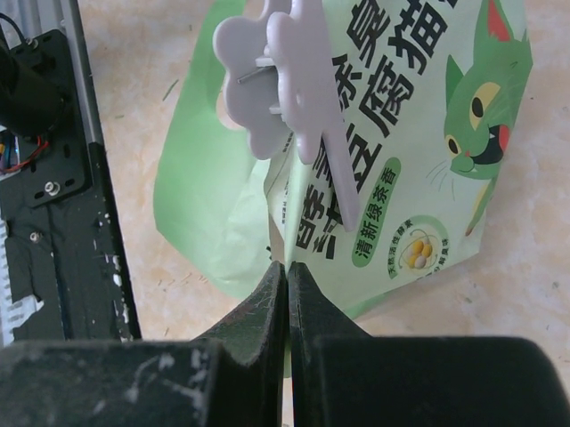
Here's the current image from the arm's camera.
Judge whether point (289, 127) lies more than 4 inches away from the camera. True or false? True
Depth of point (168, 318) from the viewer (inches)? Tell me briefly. Somewhere near 13.4 inches.
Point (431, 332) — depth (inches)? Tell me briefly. 11.2 inches or so.
